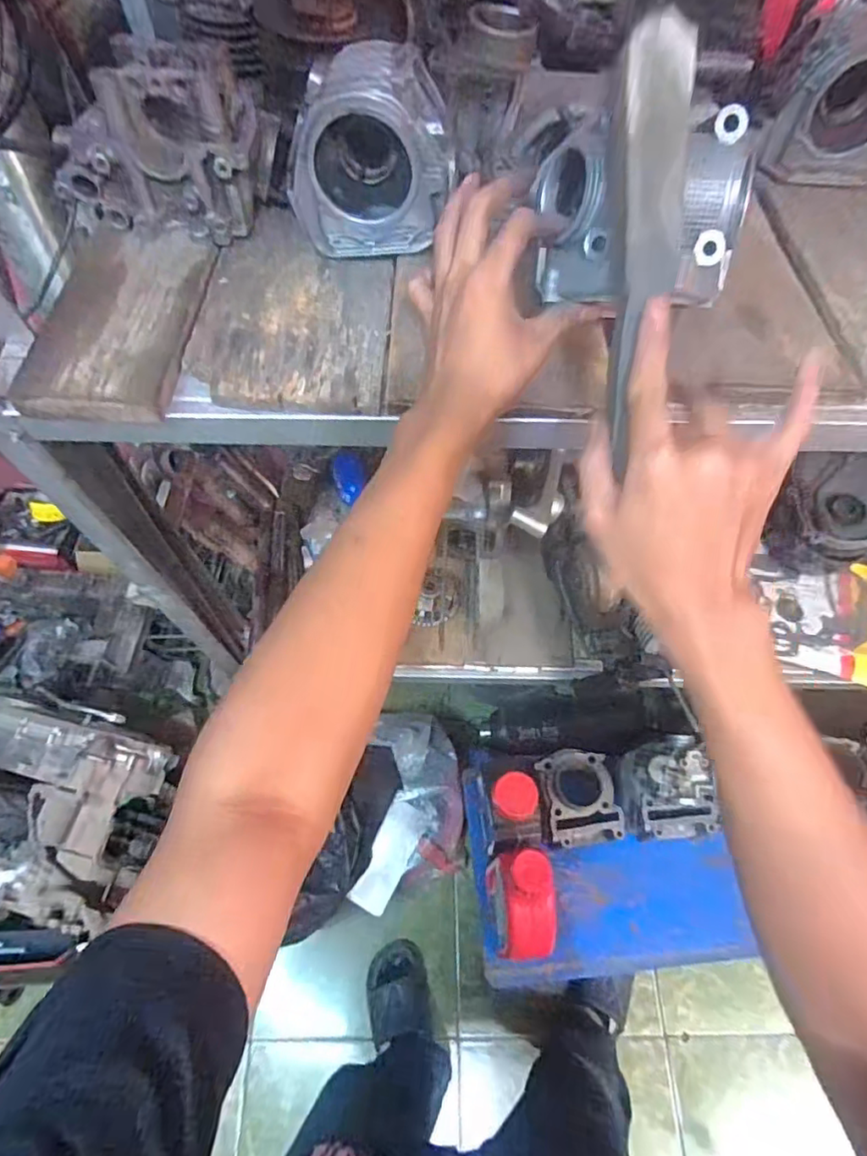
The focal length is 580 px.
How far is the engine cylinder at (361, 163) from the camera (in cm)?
46.8
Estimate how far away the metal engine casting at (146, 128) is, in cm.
48.1
